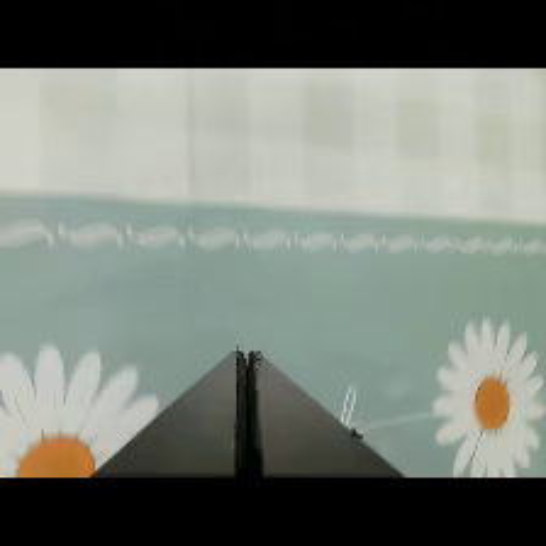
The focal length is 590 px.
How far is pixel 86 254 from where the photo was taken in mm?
299

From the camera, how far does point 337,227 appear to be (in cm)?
37.7

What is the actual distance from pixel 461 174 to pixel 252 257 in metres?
0.192

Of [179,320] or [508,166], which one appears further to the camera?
[508,166]

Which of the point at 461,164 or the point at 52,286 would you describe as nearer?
the point at 52,286

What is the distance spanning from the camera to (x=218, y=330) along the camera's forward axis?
33.2 cm

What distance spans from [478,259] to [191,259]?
23.2 centimetres

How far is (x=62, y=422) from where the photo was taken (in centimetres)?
28.9

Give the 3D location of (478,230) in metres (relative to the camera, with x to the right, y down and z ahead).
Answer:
(0.169, -0.039, 0.440)

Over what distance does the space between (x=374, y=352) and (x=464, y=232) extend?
122 mm

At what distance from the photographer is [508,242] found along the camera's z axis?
45.5 centimetres

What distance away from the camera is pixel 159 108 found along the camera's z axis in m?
0.322

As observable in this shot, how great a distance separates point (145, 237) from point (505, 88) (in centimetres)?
32.7

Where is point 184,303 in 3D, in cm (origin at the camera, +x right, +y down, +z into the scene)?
(-3.9, 1.2, 32.3)

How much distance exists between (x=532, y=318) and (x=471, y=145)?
0.145 m

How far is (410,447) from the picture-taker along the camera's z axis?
1.294 ft

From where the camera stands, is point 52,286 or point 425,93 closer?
point 52,286

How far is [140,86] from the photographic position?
31.6 cm

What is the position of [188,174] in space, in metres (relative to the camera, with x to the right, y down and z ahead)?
(-0.037, -0.061, 0.328)

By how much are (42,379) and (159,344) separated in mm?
61

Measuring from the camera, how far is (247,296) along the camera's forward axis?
13.48 inches
